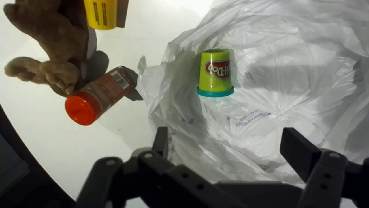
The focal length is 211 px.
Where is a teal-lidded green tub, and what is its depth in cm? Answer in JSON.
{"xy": [214, 72], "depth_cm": 26.7}
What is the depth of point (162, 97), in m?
0.237
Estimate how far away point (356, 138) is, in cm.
28.0
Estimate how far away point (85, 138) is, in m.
0.453
